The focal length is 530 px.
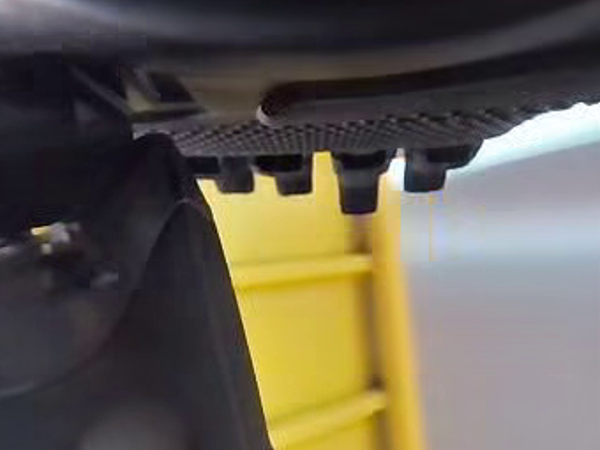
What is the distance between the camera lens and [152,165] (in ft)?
0.22

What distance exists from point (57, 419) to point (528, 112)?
7.3 centimetres

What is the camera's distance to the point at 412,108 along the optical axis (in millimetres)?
74

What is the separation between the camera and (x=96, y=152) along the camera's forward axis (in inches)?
2.54

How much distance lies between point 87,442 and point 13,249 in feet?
0.07

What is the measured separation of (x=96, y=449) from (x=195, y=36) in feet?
0.15

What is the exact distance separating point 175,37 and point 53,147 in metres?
0.02

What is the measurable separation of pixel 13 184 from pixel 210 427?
0.04m

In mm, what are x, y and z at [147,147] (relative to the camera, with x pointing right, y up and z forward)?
(-20, 10, 68)

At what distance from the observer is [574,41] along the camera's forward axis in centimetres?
6.1

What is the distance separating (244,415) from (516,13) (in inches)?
2.32

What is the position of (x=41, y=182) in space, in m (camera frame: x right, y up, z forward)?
(-0.031, 0.005, 0.063)

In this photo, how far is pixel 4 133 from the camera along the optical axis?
0.06 m

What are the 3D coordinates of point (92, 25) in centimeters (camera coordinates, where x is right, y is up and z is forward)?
(-2.1, 2.0, 5.4)

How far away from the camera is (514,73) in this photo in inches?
2.58

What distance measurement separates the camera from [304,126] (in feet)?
0.27

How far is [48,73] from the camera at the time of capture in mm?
61

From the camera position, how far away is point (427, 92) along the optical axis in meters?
0.07
